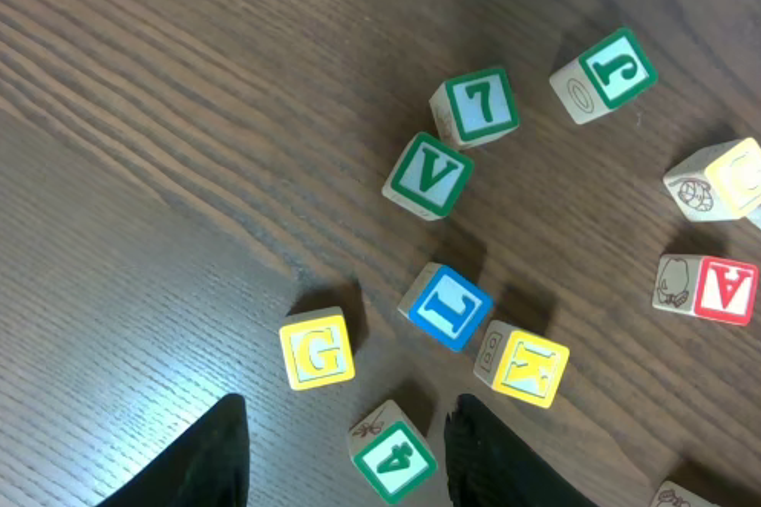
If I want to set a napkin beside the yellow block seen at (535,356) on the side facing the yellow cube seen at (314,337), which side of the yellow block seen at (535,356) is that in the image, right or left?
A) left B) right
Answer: A)
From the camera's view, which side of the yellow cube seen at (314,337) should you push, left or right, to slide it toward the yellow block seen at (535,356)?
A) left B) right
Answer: A)
